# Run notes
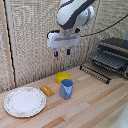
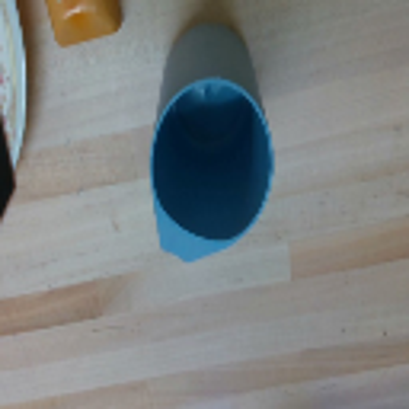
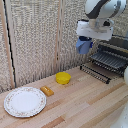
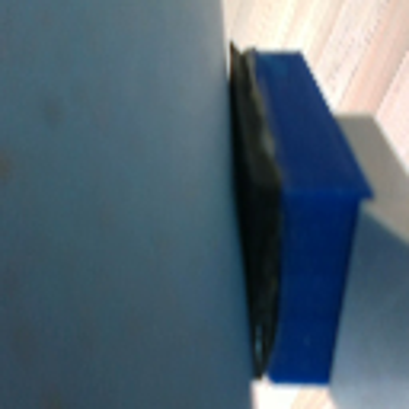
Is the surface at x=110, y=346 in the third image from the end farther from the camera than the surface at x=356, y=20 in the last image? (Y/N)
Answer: Y
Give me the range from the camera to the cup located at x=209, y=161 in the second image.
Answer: approximately 34 cm
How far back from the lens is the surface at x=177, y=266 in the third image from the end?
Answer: approximately 40 cm
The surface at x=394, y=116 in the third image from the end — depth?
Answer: approximately 35 cm
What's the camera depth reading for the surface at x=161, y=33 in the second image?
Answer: approximately 32 cm
